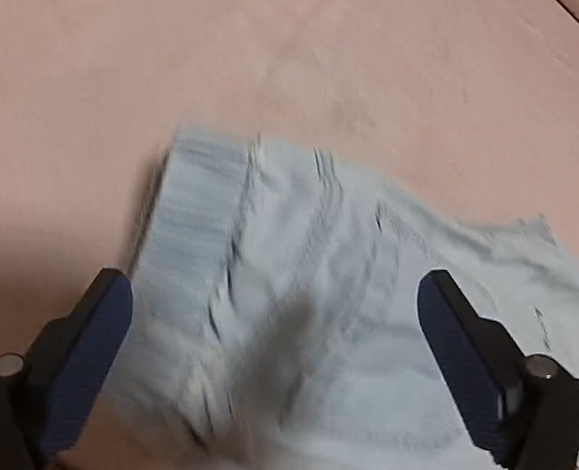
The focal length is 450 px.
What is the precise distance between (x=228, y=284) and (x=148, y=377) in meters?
0.05

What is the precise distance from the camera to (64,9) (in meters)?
0.21

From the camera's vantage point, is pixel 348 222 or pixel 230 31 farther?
pixel 230 31

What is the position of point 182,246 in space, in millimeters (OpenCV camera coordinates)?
(-41, 5, 168)

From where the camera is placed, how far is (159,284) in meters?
0.17

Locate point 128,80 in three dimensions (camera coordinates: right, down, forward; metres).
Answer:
(-0.085, -0.079, 0.213)

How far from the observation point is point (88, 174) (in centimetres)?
19.2

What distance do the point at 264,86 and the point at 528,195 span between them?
0.23 m

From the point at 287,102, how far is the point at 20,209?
0.16 m

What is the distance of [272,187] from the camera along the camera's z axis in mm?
176

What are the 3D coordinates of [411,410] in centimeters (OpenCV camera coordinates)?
(5.7, 8.4, 19.4)

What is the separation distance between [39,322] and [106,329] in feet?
0.31

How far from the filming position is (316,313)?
182mm

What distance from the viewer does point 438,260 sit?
22.3 centimetres

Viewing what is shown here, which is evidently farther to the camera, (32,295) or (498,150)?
(498,150)

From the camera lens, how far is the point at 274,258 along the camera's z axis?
0.578 feet

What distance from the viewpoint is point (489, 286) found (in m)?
0.25

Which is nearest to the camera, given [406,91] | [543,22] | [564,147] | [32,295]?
[32,295]

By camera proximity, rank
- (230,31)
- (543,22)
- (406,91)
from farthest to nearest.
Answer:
(543,22)
(406,91)
(230,31)

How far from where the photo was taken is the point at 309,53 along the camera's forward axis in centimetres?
27.2

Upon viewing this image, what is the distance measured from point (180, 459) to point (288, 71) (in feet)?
0.73

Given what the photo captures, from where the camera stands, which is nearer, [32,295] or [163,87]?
[32,295]

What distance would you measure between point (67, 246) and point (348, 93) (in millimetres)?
193
